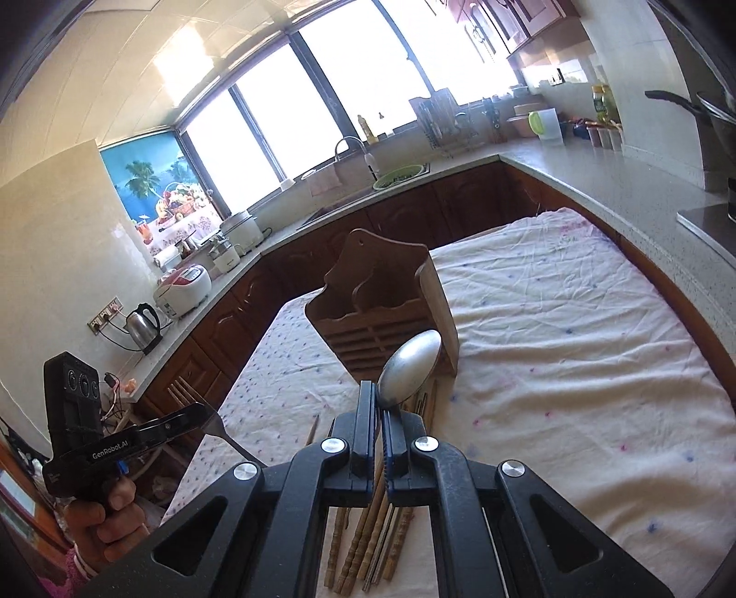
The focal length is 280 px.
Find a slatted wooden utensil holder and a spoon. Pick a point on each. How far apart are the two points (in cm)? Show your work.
Slatted wooden utensil holder: at (382, 296), depth ≈ 32.4 cm
Spoon: at (410, 366), depth ≈ 10.8 cm
Gap across the image ≈ 4.2 cm
Depth gap = 32.4 - 10.8 = 21.6 cm
Straight-line distance = sqrt(gap across the image^2 + depth gap^2) = sqrt(4.2^2 + 21.6^2) = 22.0 cm
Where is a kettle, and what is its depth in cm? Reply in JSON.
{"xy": [141, 329], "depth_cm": 108.7}
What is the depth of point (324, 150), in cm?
184.6
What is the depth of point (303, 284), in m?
1.689
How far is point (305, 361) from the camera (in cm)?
50.2
